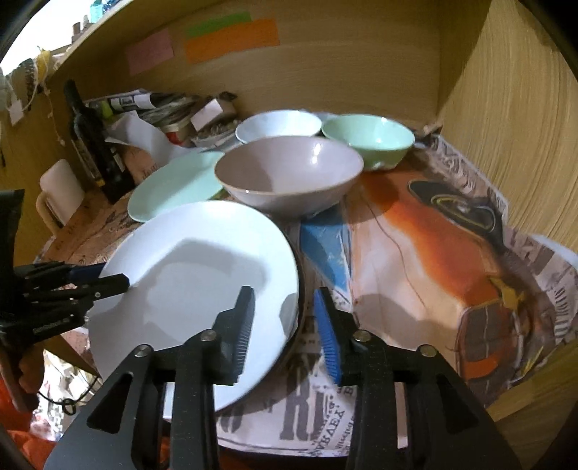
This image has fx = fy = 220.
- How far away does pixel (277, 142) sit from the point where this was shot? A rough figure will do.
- 28 centimetres
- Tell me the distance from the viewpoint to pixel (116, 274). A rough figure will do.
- 16 centimetres
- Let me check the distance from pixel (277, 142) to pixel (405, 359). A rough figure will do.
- 28 centimetres
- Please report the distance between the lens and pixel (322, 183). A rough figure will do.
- 26 centimetres
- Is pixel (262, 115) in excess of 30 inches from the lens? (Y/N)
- N
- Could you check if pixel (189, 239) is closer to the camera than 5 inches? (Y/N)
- N
